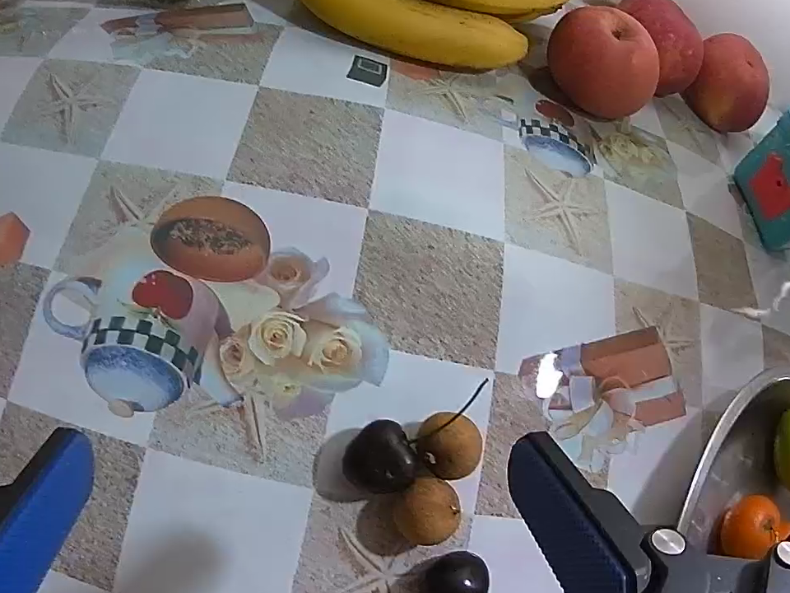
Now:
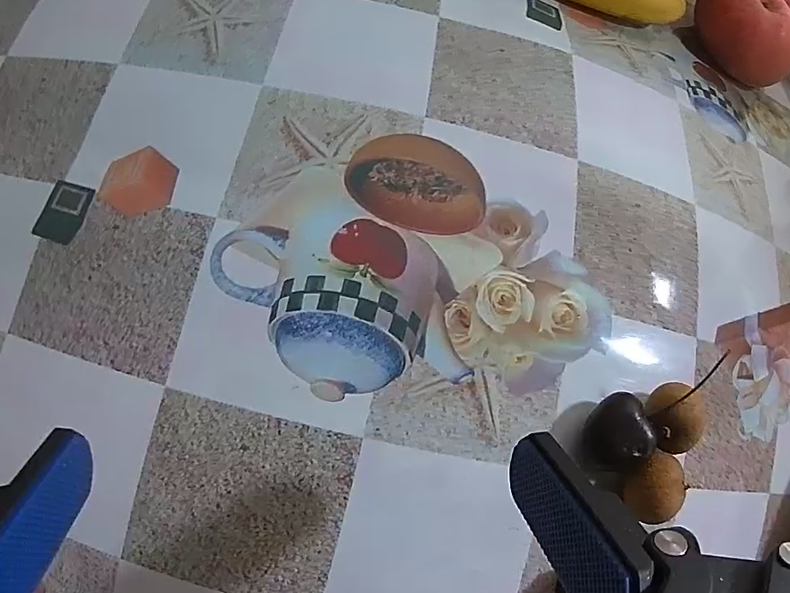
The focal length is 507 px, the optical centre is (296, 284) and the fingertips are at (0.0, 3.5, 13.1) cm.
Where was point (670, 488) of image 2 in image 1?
[431, 511]
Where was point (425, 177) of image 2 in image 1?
[217, 233]
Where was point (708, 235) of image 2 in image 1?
[518, 271]
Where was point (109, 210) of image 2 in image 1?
out of view
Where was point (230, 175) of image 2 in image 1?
[65, 235]
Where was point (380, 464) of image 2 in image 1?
[160, 470]
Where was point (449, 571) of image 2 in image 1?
[222, 568]
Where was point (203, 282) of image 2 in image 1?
[38, 321]
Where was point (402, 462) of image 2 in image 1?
[178, 470]
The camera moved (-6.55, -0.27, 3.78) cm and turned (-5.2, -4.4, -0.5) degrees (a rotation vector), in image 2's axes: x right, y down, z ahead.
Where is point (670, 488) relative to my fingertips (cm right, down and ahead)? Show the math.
Match in image 1: (431, 511)
Lens distortion: too large to triangulate
Estimated depth ≈ 12.5 cm
Right of the camera ≈ 12.5 cm
Down from the camera ≈ 6.8 cm
From the fingertips = (right, down, depth) − fingertips = (12.5, 6.8, 12.5) − (0.0, 3.5, 13.1) = (12.5, 3.3, -0.6) cm
Between the fingers? no
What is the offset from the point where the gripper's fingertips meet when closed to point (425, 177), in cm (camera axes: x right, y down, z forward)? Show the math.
Match in image 1: (217, 233)
Lens distortion: small
Without the rotation = (217, 233) rotated by (5.2, 4.4, 0.5) degrees = (256, 186)
Disparity in x = 256 − 425 = -169 px
Pixels from centre = 256 − 296 = -40 px
Depth = (focal length × move right − pixels from centre × move ahead) ÷ disparity = (507 × (-6.55) − (-40) × 3.78) ÷ (-169) = (-3320.85 − (-151.2)) ÷ (-169) = -3169.65 ÷ (-169) = 18.8 cm
Right of the camera ≈ 5.0 cm
Down from the camera ≈ -4.1 cm
From the fingertips = (right, down, depth) − fingertips = (5.0, -4.1, 18.8) − (0.0, 3.5, 13.1) = (5.0, -7.6, 5.7) cm
Between the fingers? no
